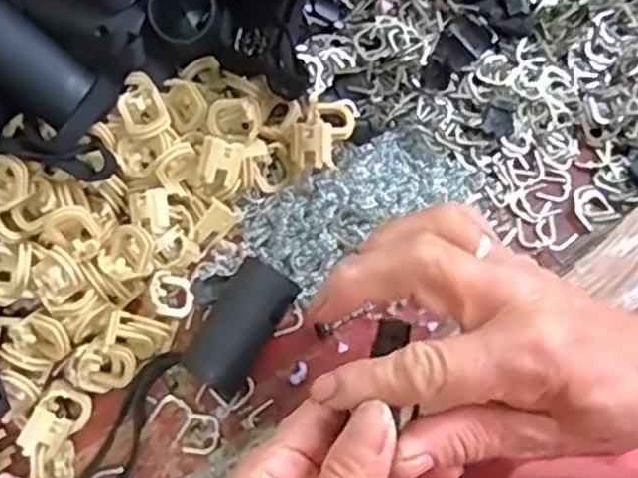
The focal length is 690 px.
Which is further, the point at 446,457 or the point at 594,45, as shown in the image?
the point at 594,45

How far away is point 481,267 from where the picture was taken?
227 mm

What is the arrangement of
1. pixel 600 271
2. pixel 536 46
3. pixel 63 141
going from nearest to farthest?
pixel 63 141 → pixel 600 271 → pixel 536 46

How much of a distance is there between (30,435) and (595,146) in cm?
31.9

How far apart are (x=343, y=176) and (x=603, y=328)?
157 mm

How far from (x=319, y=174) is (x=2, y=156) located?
15.1 cm

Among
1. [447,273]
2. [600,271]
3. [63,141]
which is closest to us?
[447,273]

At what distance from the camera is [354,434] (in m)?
0.221

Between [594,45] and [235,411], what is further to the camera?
[594,45]

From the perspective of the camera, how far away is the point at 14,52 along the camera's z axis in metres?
0.293

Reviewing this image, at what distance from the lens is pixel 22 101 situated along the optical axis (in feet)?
0.996

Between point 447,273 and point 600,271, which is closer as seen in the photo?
point 447,273

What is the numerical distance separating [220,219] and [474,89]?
0.509 feet

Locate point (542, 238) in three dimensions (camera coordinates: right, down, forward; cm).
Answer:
(11.6, 0.0, 36.5)

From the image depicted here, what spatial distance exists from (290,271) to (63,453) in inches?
5.47

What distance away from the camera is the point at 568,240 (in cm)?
36.5

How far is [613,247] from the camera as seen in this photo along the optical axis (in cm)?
35.1

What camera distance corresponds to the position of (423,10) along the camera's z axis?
39.2 cm

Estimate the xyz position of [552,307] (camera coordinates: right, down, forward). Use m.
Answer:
(0.075, 0.022, 0.226)

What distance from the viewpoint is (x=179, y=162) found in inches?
13.32

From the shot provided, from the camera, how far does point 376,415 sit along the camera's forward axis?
223 millimetres

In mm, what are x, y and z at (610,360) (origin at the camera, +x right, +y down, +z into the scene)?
(95, 40, 229)

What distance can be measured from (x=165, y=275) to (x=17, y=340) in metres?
0.075
